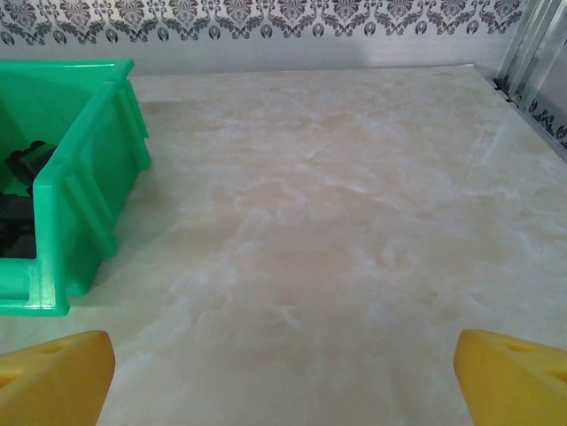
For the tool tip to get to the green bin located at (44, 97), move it 0.185m to the left, 0.039m up and 0.213m forward.
